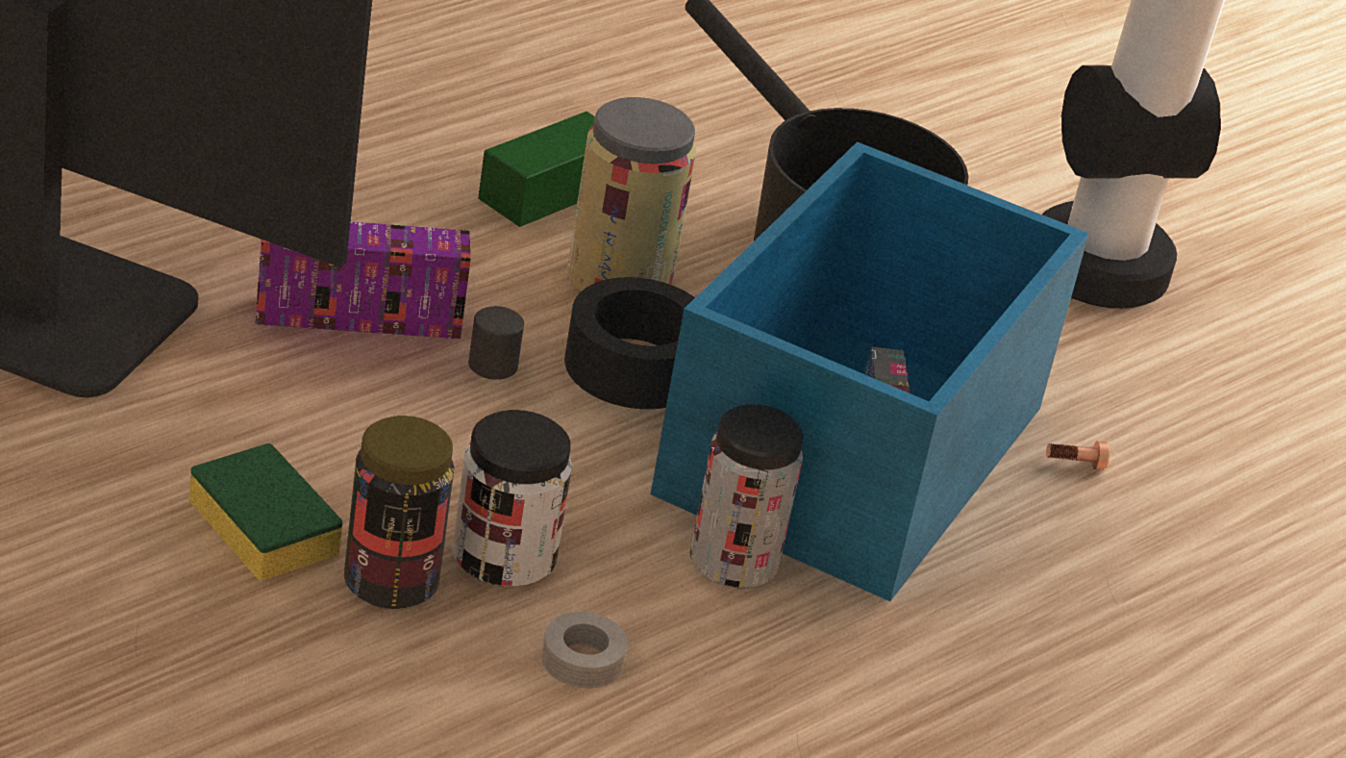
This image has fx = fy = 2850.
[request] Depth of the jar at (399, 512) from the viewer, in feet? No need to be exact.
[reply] 6
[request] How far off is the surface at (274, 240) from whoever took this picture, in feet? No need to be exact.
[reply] 7
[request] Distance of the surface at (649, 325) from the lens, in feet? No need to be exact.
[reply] 7
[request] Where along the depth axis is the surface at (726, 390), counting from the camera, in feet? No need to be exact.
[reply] 7
